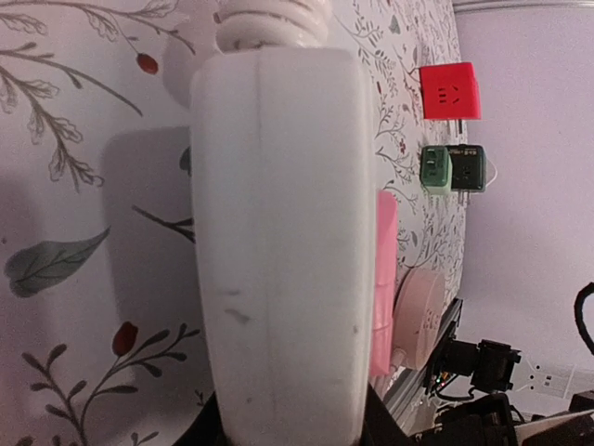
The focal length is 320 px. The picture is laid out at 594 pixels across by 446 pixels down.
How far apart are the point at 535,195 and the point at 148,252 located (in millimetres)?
747

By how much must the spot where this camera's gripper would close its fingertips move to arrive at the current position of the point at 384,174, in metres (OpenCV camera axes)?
(0.066, -0.085, 0.133)

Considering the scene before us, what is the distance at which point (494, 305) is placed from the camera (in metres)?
0.622

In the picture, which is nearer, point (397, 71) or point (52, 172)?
point (52, 172)

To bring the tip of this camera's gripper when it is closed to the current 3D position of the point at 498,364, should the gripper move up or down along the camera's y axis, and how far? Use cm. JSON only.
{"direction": "down", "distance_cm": 18.8}

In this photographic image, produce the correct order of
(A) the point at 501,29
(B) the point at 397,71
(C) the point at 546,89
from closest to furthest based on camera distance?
(B) the point at 397,71
(C) the point at 546,89
(A) the point at 501,29

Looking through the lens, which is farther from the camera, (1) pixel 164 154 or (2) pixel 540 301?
(2) pixel 540 301

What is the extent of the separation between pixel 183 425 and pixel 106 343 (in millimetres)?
49

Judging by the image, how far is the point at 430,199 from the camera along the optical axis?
33.8 centimetres

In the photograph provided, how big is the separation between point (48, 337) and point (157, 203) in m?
0.052

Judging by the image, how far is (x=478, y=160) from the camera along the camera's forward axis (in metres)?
0.347

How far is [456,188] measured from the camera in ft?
1.202

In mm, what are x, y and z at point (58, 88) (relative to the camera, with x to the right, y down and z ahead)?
(-62, -34, 63)

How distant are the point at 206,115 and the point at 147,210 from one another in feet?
0.183

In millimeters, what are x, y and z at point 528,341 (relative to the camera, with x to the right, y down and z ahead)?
(552, 290, 565)

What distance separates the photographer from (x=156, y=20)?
82 millimetres

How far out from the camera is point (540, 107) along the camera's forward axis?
20.89 inches

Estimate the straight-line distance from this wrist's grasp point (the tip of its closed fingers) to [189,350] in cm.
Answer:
3.9

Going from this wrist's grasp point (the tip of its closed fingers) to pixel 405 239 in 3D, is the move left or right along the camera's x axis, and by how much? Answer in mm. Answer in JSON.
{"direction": "right", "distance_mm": 100}

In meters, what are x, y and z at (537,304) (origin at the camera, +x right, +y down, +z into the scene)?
(0.556, 0.196, 0.557)

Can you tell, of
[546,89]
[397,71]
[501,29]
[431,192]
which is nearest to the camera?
[397,71]

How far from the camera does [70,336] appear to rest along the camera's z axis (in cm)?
6.9

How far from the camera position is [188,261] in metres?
0.101

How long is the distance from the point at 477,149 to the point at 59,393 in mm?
434

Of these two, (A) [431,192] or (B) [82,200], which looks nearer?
(B) [82,200]

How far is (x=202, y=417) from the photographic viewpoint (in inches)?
2.51

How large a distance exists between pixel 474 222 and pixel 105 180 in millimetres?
740
